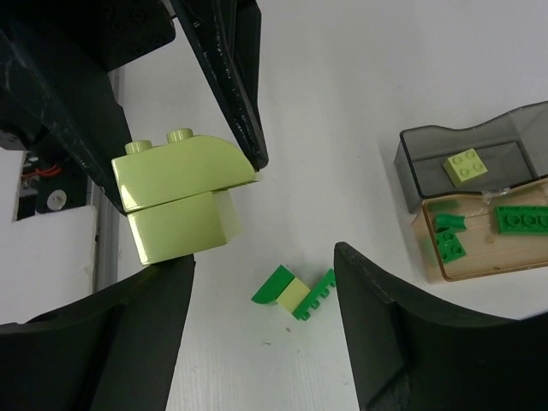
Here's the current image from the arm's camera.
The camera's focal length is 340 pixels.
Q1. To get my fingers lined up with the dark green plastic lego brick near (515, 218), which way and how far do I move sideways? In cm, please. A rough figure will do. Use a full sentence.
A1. The left/right gap between the gripper fingers and the dark green plastic lego brick near (515, 218) measures 26 centimetres to the right.

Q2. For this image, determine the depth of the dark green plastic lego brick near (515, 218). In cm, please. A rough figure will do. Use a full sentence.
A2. Seen from the camera, the dark green plastic lego brick near (515, 218) lies at a depth of 36 centimetres.

